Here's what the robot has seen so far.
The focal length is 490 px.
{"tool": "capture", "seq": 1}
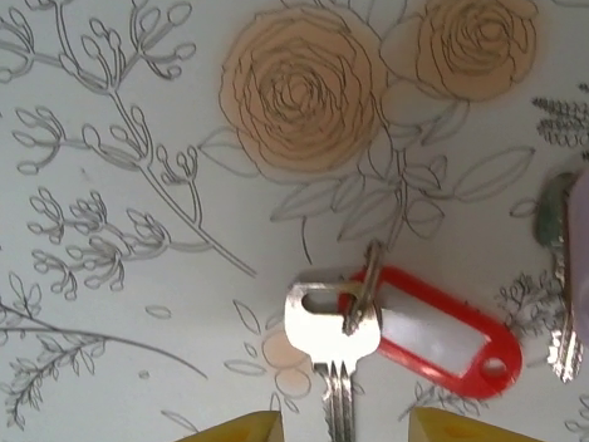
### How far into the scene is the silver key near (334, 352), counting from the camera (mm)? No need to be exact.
about 126 mm

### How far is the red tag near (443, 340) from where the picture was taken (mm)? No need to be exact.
about 120 mm

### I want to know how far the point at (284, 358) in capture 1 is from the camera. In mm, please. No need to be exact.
about 130 mm

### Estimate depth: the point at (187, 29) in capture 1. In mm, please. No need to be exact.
about 120 mm

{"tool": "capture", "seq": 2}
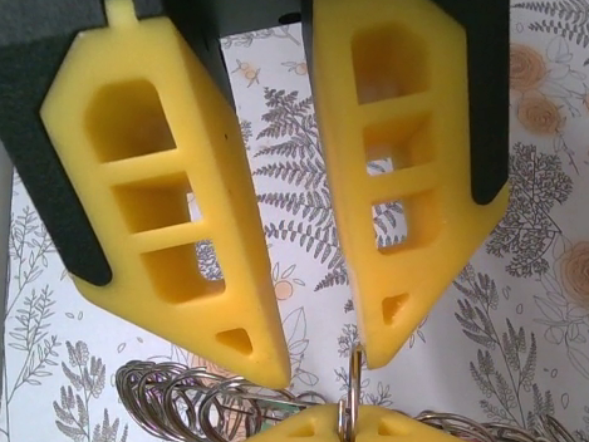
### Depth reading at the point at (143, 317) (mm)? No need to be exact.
about 80 mm

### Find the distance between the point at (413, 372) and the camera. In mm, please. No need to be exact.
about 231 mm

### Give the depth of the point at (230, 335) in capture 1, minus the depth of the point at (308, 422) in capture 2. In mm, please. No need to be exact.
51 mm

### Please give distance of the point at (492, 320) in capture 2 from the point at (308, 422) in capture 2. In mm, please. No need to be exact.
about 185 mm

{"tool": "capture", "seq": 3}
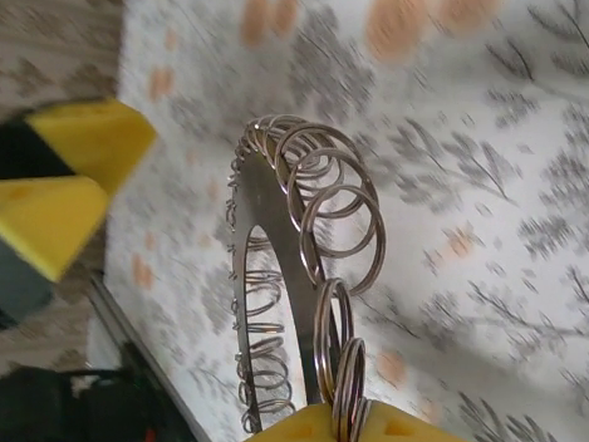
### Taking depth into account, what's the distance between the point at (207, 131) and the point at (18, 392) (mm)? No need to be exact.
about 275 mm

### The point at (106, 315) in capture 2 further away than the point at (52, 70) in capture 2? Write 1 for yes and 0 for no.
1

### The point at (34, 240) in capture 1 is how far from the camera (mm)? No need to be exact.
about 137 mm

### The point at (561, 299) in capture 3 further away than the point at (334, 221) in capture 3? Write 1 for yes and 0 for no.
0

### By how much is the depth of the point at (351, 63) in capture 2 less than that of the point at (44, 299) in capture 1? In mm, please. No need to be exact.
72 mm

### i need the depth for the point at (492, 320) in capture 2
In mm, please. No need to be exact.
about 238 mm

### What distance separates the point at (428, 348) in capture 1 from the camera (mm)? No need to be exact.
about 121 mm

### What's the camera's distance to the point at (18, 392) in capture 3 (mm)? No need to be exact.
about 431 mm

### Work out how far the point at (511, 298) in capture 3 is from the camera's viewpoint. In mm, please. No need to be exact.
about 171 mm

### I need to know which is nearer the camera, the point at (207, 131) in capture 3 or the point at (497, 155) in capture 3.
the point at (497, 155) in capture 3

